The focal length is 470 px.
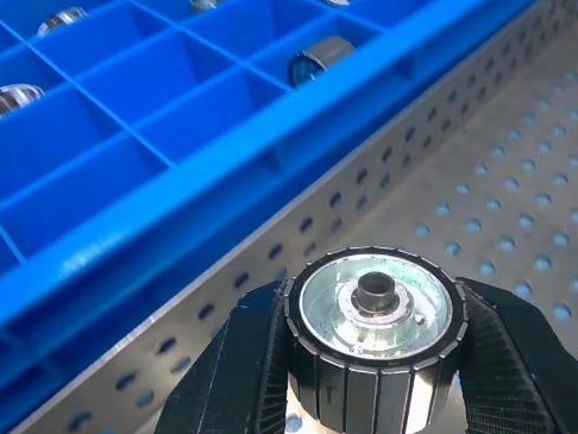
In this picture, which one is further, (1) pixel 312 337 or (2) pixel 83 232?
(2) pixel 83 232

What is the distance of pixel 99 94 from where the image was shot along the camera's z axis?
237 millimetres

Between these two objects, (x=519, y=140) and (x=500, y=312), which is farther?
(x=519, y=140)

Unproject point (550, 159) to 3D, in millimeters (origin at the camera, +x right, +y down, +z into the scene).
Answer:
(131, -29, 229)

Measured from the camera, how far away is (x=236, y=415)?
0.060 m

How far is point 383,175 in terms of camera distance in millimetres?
209

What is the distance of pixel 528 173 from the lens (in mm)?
225

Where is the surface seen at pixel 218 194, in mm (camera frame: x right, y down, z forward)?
(-24, -8, 160)

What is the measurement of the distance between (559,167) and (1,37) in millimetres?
320

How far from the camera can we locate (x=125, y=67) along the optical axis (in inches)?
9.44

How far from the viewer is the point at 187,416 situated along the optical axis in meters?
0.061

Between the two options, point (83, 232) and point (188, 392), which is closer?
point (188, 392)

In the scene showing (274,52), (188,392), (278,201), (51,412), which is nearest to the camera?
(188,392)

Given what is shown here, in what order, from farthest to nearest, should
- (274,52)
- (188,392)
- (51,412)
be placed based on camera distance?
(274,52)
(51,412)
(188,392)

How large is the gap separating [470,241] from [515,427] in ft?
0.493

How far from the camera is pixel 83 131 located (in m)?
0.234

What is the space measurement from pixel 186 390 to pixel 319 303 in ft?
0.103

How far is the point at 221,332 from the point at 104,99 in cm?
19.7

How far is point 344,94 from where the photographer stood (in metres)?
0.173

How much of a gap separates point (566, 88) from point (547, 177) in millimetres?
72

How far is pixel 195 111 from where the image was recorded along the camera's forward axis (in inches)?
8.55

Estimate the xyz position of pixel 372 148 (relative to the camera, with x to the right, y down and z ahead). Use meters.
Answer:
(0.034, -0.028, 0.189)

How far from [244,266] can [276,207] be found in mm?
34
